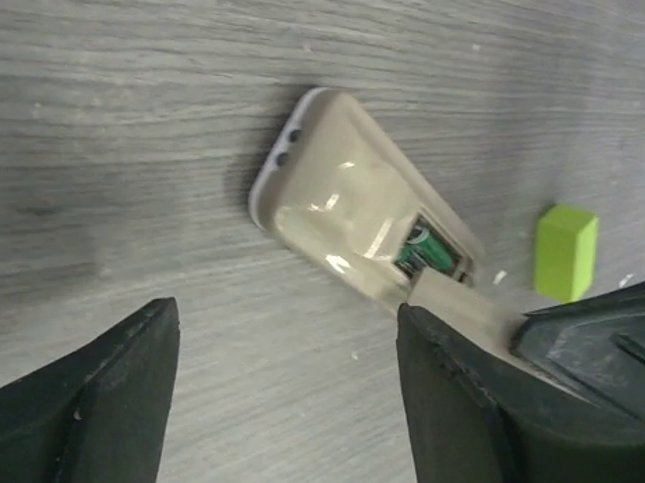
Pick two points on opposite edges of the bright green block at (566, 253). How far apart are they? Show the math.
True span ≈ 3.1 cm
Opposite edges: (535, 251), (593, 255)
Span in pixels = √((593 − 535)² + (255 − 251)²) = 58 px
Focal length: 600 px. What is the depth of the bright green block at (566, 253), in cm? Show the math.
Depth = focal length × true span ÷ span in pixels = 600 × 3.1 ÷ 58 = 32.1 cm
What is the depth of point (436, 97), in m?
0.24
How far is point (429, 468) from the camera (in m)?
0.11
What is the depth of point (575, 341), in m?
0.21
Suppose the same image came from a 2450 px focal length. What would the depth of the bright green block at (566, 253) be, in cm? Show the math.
Depth = focal length × true span ÷ span in pixels = 2450 × 3.1 ÷ 58 = 130.9 cm
